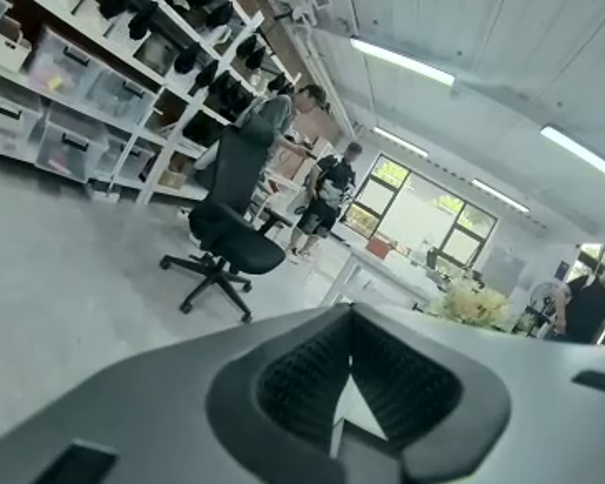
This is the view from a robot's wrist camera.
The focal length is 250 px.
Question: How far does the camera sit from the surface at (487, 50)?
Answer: 1.43 m.

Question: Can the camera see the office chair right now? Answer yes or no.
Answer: Yes.

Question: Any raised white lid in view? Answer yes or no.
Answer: No.

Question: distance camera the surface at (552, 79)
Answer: 1.20 m.

